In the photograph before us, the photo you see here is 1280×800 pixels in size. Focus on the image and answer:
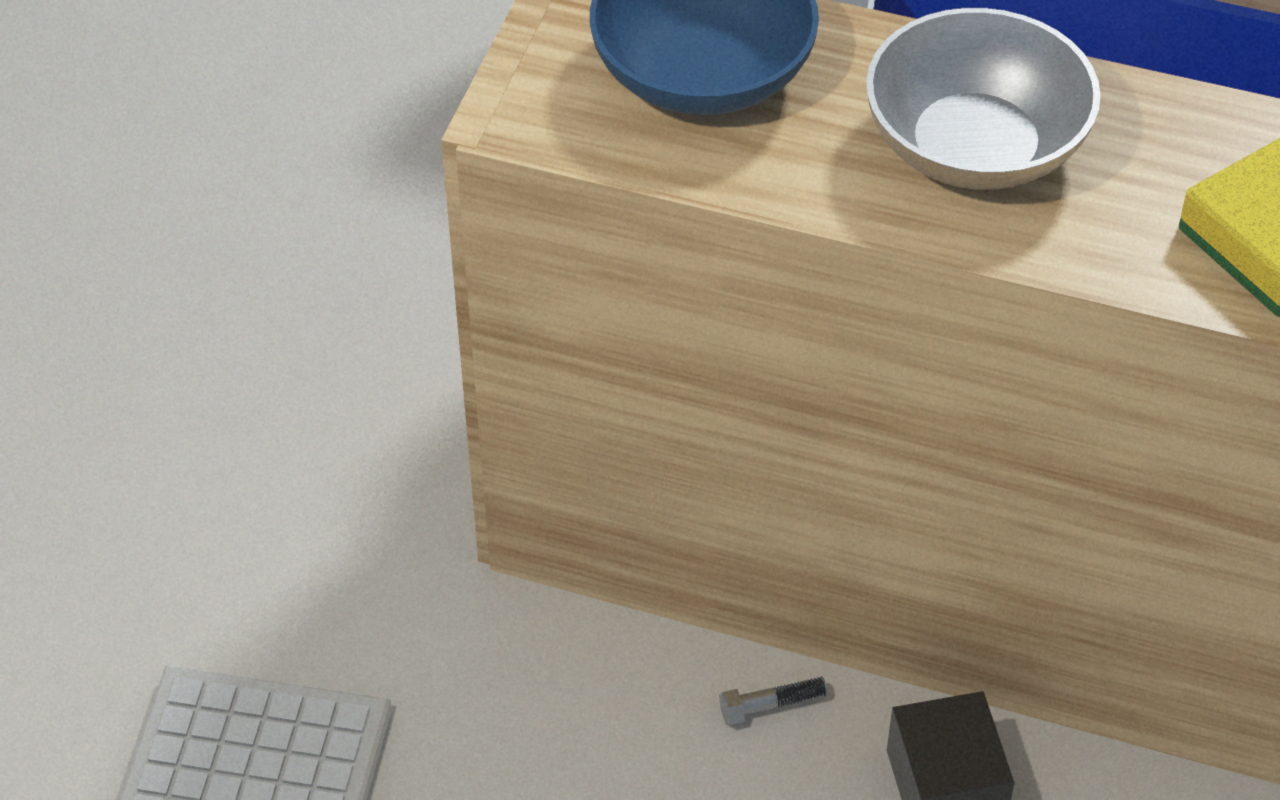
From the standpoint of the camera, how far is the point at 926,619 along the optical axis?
4.689ft

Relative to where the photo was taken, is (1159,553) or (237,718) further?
(237,718)

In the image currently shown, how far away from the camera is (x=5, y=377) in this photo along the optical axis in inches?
63.95

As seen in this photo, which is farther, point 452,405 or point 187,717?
point 452,405

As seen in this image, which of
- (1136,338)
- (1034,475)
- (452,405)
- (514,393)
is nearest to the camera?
(1136,338)

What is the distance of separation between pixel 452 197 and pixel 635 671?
1.089 ft

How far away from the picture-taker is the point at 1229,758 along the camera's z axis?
56.56 inches

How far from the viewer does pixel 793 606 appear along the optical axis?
1.460m

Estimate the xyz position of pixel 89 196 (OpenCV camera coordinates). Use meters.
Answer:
(-0.361, -0.133, 1.721)

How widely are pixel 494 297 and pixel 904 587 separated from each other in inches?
10.86

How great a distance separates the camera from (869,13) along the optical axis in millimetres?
1319

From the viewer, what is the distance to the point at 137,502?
156.4 centimetres

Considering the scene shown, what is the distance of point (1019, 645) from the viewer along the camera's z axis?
1420 millimetres

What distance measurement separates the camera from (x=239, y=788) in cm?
142.3

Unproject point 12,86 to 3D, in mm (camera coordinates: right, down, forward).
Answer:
(-427, -213, 1785)

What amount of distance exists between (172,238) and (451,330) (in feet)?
0.656

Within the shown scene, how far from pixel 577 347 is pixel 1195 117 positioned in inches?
12.96
